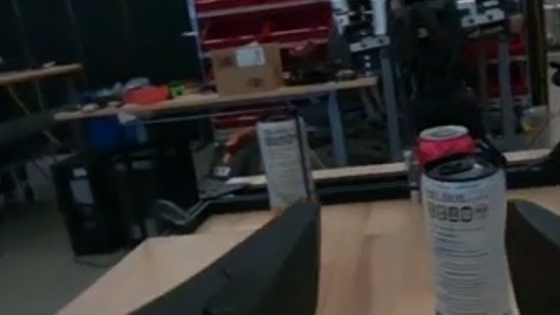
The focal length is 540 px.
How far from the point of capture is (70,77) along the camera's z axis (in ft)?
14.235

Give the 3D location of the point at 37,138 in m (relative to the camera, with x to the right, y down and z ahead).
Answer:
(-1.740, -0.147, 4.292)

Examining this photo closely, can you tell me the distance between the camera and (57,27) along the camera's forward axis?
434.4 cm

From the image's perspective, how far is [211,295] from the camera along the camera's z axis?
0.068m

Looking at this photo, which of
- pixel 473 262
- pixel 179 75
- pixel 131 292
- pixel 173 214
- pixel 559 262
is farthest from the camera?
pixel 179 75

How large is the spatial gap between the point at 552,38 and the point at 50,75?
3870mm

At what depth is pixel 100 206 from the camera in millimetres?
3202

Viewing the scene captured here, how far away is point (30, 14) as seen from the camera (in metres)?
4.363

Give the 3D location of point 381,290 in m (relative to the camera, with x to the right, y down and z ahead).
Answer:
(0.101, 0.131, 0.522)

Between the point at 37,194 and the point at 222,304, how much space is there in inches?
193.33

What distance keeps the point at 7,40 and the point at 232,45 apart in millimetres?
1747

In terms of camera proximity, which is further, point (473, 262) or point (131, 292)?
point (131, 292)

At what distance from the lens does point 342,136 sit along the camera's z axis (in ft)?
10.870

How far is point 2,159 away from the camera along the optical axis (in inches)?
161.12

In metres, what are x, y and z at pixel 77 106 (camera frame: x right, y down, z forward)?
(-1.323, -0.343, 3.857)

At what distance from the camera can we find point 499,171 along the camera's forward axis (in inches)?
13.08

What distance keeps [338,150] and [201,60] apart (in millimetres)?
1284

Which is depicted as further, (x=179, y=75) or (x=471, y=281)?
(x=179, y=75)

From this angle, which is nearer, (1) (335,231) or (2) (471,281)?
(2) (471,281)

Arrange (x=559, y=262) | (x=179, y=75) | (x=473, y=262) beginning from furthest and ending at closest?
(x=179, y=75), (x=473, y=262), (x=559, y=262)

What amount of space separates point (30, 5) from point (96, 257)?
85.52 inches

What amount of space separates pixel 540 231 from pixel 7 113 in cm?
463.2

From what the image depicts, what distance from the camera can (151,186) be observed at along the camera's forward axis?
10.424ft
